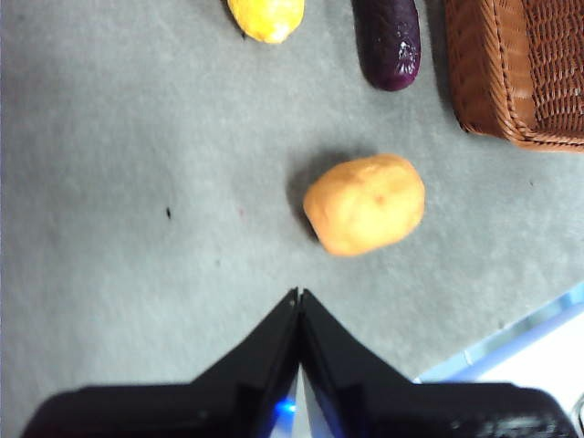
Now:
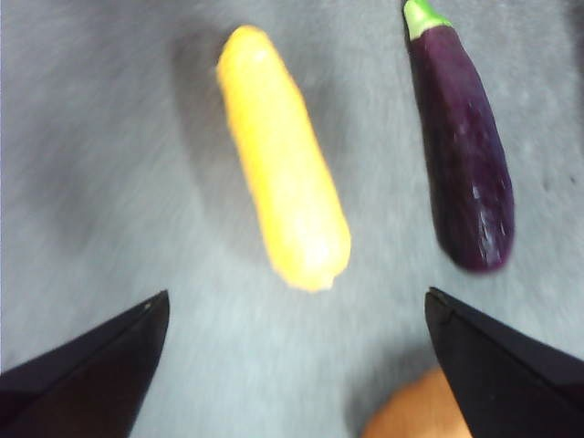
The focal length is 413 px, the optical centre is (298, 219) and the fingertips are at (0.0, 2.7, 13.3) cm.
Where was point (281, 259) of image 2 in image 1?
[243, 5]
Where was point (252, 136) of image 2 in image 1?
out of view
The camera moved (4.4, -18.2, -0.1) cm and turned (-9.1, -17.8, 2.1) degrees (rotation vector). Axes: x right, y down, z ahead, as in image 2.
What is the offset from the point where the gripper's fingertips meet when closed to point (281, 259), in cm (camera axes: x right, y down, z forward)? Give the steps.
Same point in image 1: (243, 5)
Lens distortion: small
With the camera's turn undone = (243, 5) rotated by (9.1, 17.8, -2.1) degrees = (364, -88)
Shift in y = -88 - 259 = -347 px
Pixels from centre = -88 - 219 = -307 px
Depth = (focal length * move down - pixels from centre * move ahead) / shift = (413 * (-18.2) - (-307) * (-0.1)) / (-347) = (-7516.6 - 30.7) / (-347) = -7547.3 / (-347) = 21.8 cm
Right of the camera = (x - centre x) * depth / focal length = (281 - 298) * 21.8 / 413 = -0.9 cm
Down from the camera = (y - centre y) * depth / focal length = (259 - 219) * 21.8 / 413 = 2.1 cm
Offset = (right, down, depth) - fingertips = (-0.9, 2.1, 21.8) - (0.0, 2.7, 13.3) = (-0.9, -0.6, 8.5) cm
Between the fingers? no
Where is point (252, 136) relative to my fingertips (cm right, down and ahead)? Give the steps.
Same point in image 1: out of view, so can't triangulate
Depth ≈ 20.4 cm
Right of the camera = (x - centre x) * depth / focal length = (252 - 298) * 20.4 / 413 = -2.3 cm
Down from the camera = (y - centre y) * depth / focal length = (136 - 219) * 20.4 / 413 = -4.1 cm
Offset = (right, down, depth) - fingertips = (-2.3, -4.1, 20.4) - (0.0, 2.7, 13.3) = (-2.3, -6.8, 7.1) cm
Between the fingers? no
